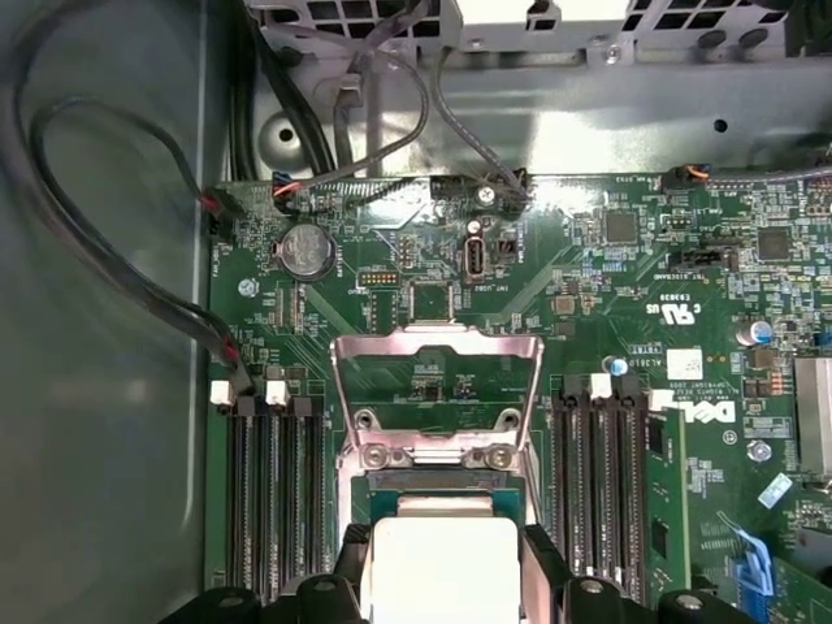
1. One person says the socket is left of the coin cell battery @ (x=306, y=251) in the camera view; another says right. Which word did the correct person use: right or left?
right
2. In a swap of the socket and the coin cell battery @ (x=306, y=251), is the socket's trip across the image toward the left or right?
left
